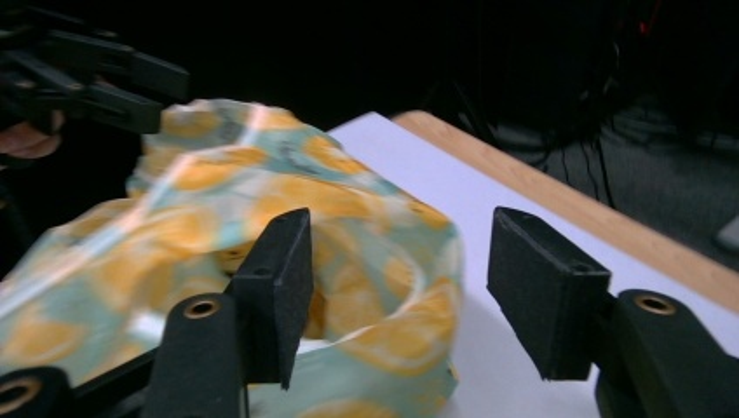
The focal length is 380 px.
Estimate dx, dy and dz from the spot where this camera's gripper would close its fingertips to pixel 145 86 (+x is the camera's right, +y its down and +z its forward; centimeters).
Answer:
(-18.3, -10.2, 18.1)

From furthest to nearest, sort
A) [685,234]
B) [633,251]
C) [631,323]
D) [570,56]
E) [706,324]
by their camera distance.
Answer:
[570,56]
[685,234]
[633,251]
[706,324]
[631,323]

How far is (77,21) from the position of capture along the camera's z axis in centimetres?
27.7

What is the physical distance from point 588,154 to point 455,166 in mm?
1292

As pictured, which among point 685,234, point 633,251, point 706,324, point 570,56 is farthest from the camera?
point 570,56

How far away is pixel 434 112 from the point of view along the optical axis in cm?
150.3

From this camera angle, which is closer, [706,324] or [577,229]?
[706,324]

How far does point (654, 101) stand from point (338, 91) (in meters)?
1.389

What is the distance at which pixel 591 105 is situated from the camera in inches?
58.42

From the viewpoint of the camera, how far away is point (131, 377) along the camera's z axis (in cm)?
6.0

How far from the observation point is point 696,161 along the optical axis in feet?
4.541

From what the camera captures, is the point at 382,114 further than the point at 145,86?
Yes

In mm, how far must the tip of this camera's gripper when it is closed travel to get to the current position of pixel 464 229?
273

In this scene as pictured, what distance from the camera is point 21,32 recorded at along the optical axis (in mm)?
239

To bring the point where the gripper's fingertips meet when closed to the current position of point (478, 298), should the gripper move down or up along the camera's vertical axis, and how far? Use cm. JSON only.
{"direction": "down", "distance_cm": 6.8}

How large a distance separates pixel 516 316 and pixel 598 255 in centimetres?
29.9

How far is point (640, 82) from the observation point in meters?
1.664

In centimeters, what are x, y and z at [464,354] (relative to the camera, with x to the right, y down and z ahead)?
(7.1, 10.8, 28.1)

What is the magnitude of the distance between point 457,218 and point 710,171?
4.855ft

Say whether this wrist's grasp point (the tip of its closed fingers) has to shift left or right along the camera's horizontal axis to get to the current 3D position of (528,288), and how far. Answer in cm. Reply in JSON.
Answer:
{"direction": "right", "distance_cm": 2.5}

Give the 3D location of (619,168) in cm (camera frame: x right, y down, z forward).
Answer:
(93.1, -15.1, 139.7)

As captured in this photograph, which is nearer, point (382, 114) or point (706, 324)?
point (706, 324)

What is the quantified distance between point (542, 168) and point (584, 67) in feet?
1.226

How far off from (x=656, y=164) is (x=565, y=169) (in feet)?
1.062

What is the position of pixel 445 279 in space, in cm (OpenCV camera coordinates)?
(4.1, 3.8, 20.5)

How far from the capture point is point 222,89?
1.099 m

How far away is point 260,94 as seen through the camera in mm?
1176
